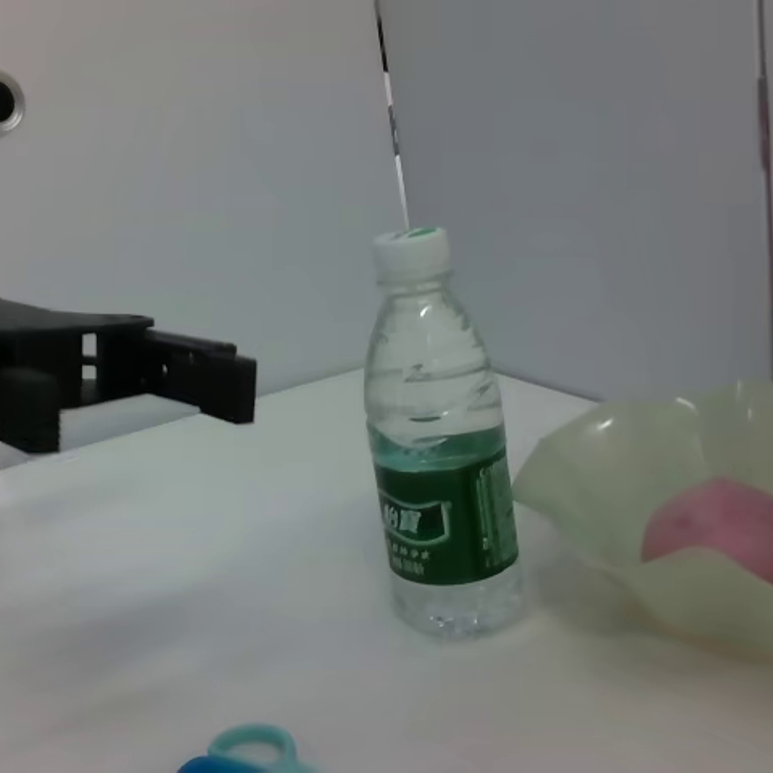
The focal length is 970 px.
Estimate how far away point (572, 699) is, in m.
0.375
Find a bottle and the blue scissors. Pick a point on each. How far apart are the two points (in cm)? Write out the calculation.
Bottle: at (434, 406), depth ≈ 40.0 cm
Blue scissors: at (255, 739), depth ≈ 38.2 cm
Gap across the image ≈ 14.8 cm
Depth gap = 40.0 − 38.2 = 1.8 cm
Straight-line distance = √(gap across the image² + depth gap²) = √(14.8² + 1.8²) = 14.9 cm
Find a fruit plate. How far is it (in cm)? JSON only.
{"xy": [598, 475], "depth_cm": 48.5}
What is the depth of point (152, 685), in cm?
43.6
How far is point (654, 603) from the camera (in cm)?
37.9
